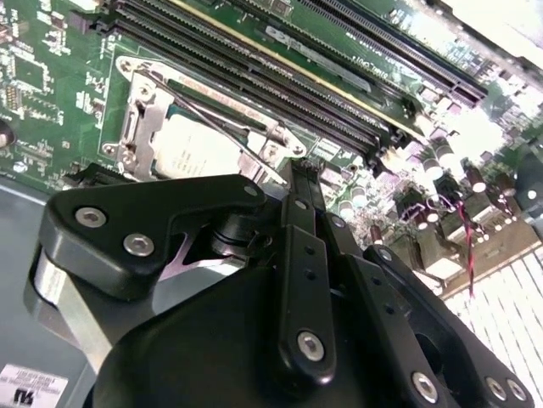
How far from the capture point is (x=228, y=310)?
71 mm

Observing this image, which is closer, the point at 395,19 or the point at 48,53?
the point at 395,19

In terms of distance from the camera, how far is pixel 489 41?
0.074 metres

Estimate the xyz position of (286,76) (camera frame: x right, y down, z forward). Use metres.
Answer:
(0.007, -0.057, 0.152)

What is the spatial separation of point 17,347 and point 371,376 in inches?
7.28

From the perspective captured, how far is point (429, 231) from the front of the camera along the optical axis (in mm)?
204

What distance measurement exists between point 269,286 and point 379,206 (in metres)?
0.137

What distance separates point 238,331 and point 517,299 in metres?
0.157

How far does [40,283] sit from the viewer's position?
7.6cm

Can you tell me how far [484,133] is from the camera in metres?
0.163

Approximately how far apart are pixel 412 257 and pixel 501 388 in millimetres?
126

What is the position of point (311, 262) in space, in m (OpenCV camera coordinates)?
(0.011, 0.016, 0.088)

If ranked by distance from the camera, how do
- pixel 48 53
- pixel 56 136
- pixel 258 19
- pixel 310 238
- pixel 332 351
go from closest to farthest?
pixel 332 351
pixel 310 238
pixel 258 19
pixel 48 53
pixel 56 136

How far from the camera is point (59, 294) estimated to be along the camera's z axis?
73mm

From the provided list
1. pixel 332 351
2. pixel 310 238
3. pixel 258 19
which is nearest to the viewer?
pixel 332 351

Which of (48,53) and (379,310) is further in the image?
(48,53)

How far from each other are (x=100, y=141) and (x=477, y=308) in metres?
0.228

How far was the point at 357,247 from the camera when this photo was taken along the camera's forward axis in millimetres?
118

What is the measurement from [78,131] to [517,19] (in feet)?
0.659

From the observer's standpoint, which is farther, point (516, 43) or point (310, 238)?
point (310, 238)

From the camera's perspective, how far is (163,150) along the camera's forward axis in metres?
0.181

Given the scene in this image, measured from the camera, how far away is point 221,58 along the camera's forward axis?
148mm

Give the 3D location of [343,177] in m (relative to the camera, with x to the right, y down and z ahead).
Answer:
(0.041, -0.014, 0.189)
